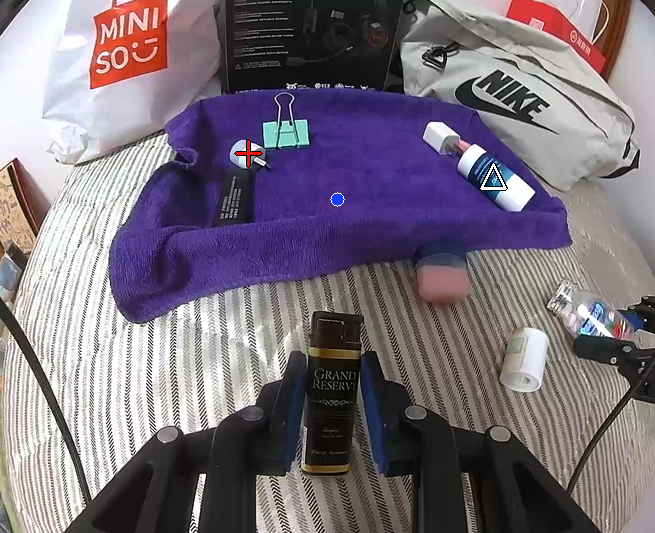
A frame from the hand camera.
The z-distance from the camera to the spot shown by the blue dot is 0.206 m.
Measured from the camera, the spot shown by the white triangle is 0.213 m away.
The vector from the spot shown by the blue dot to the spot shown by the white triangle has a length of 0.144 m.
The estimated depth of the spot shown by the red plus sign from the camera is 0.201 m.
